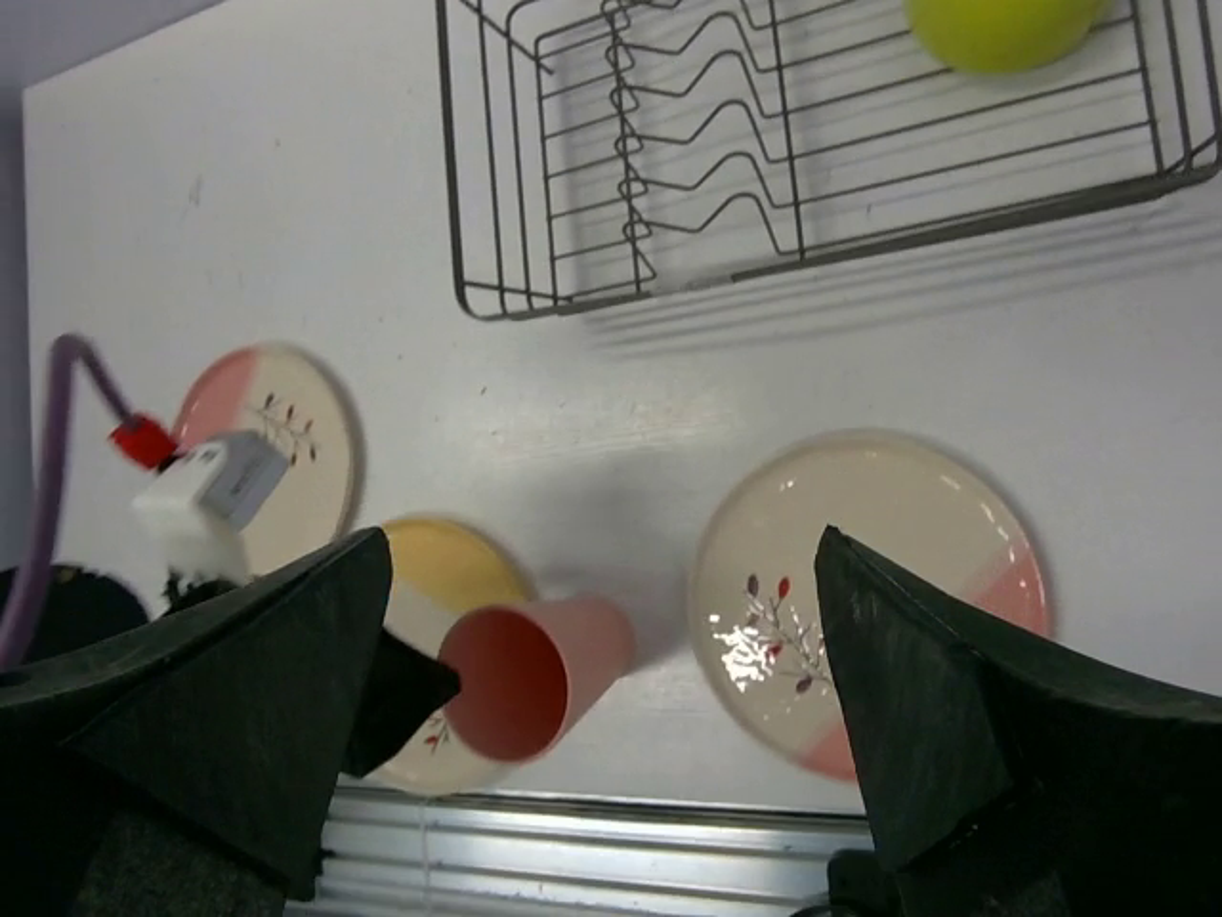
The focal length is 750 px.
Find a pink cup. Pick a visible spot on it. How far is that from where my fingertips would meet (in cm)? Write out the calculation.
Where the fingertips would meet: pixel (599, 548), depth ≈ 14.9 cm
Pink cup: pixel (537, 663), depth ≈ 49.2 cm
Ahead = object depth - fingertip depth = 49.2 - 14.9 = 34.3 cm
Right of the fingertips ≈ -5.3 cm
Down from the fingertips ≈ 11.9 cm
Distance = √(ahead² + right² + down²) = √(34.3² + (-5.3)² + 11.9²) = 36.7 cm
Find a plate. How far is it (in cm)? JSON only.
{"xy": [892, 491], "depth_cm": 45.6}
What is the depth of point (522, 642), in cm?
47.9
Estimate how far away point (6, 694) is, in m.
0.070
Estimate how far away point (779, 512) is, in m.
0.480
